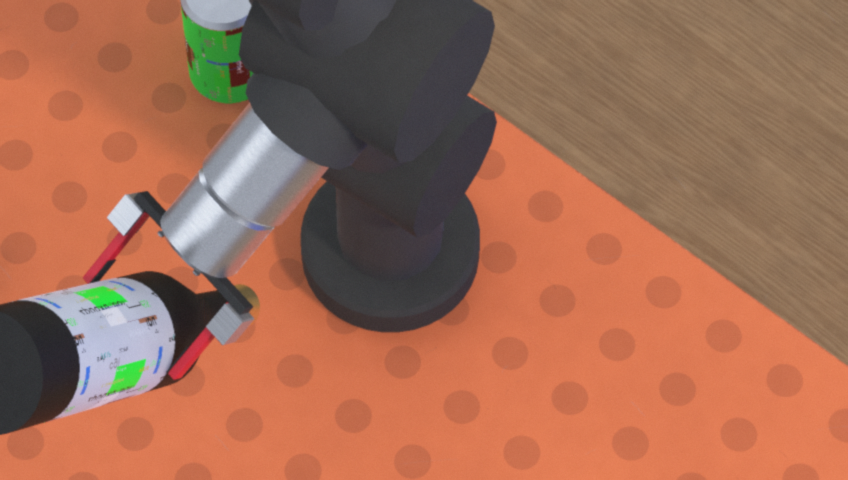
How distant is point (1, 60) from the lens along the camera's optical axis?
7.896ft

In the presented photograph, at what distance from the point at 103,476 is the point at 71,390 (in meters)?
0.468

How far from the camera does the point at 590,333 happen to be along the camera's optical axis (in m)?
2.302

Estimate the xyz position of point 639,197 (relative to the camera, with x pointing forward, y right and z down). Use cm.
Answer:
(333.8, 24.1, -4.8)

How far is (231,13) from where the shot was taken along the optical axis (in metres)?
2.287

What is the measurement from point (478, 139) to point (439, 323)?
8.31 inches

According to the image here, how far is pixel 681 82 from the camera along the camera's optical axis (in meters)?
3.406

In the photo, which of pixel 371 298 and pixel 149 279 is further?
pixel 371 298

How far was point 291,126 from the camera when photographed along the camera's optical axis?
1788 millimetres

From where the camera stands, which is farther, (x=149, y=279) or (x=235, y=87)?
(x=235, y=87)

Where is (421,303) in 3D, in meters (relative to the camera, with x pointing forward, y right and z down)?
(2.273, -0.002, 0.048)

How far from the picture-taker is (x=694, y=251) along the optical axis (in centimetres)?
330.8

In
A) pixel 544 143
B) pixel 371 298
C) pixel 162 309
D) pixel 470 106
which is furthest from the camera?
pixel 544 143

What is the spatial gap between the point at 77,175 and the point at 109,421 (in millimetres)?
215

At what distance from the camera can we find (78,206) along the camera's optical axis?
92.41 inches

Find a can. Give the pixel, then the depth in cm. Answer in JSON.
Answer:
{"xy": [216, 48], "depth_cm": 230.9}

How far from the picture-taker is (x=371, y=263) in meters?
2.261

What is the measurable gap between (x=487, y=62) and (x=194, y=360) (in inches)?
61.89
